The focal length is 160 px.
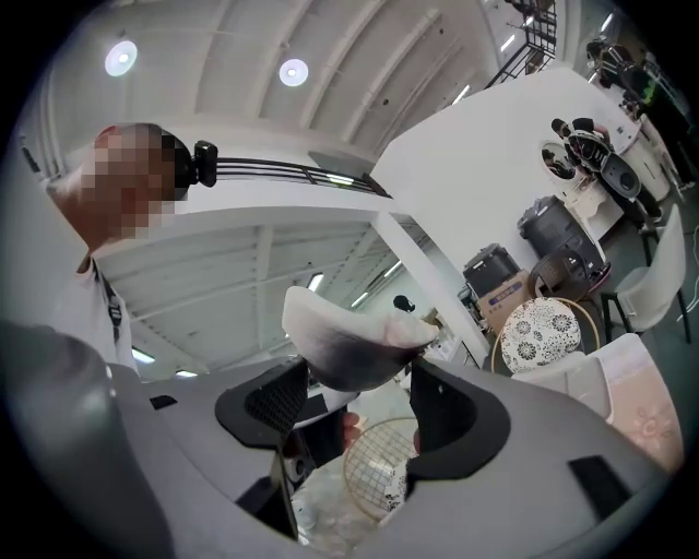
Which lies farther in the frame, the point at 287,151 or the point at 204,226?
the point at 287,151

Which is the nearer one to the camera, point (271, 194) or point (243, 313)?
point (271, 194)

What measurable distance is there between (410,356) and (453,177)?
2.830 meters

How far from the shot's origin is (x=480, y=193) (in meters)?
1.794

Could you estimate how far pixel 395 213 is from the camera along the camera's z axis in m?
2.420

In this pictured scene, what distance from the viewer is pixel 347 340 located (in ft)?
0.240

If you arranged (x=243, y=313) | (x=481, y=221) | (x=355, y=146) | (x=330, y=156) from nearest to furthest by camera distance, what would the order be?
(x=481, y=221)
(x=243, y=313)
(x=330, y=156)
(x=355, y=146)

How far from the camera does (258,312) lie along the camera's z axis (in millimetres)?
2847

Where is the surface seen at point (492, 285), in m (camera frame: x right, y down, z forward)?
(1.477, 0.083, 1.465)

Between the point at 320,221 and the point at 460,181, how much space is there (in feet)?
6.773

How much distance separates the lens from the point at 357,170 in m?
4.216

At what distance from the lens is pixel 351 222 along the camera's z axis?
94.87 inches

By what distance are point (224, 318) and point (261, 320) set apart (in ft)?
2.635

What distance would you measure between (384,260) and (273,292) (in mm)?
3137

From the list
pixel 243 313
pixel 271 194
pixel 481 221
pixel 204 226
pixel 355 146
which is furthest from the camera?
pixel 355 146

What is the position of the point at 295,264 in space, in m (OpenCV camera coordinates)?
(-0.893, -0.200, 2.436)

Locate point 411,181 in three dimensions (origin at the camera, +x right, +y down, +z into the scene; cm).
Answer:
(97.3, -163.3, 249.3)

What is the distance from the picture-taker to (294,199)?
137.6 centimetres

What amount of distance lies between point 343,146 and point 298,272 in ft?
12.676

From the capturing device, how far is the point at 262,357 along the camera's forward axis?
448.2 cm

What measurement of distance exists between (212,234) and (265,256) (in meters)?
0.597

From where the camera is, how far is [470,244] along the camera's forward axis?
2.063 meters

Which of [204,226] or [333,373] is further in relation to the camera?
[204,226]
